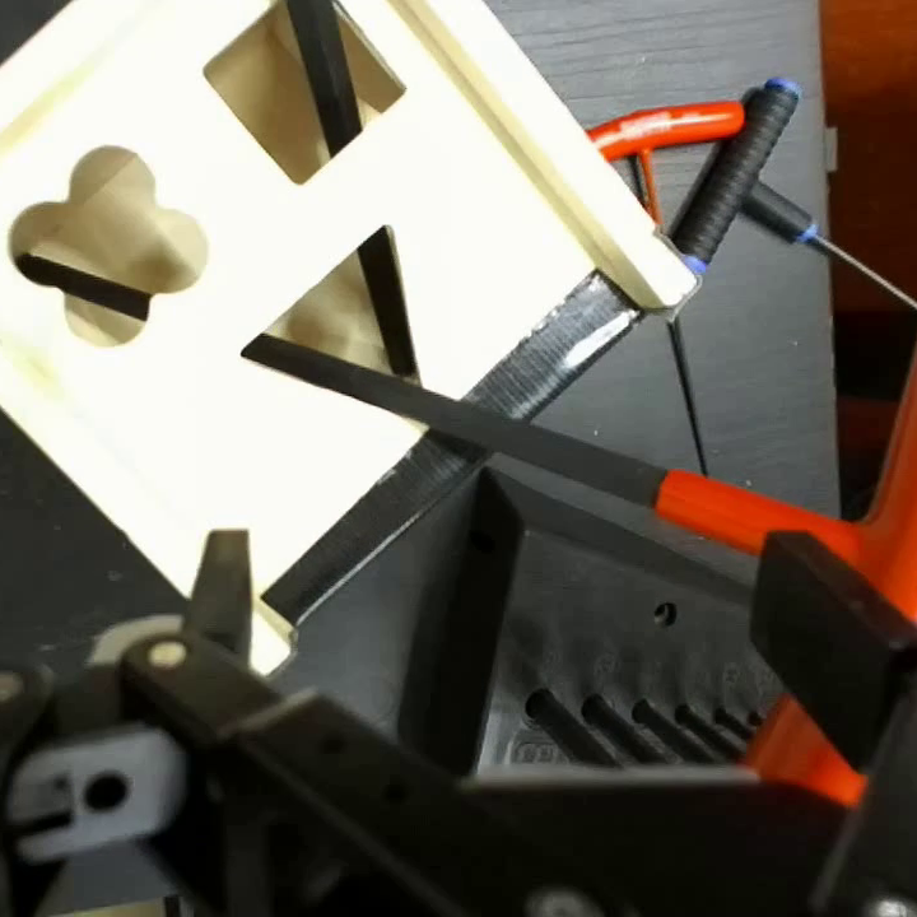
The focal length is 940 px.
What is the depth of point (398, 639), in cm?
37.1
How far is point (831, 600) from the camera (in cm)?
13.5
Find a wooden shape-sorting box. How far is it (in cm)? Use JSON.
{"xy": [129, 161], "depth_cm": 21.4}
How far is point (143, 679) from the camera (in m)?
0.110
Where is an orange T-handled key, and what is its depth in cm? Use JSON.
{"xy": [678, 125], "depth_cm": 34.4}
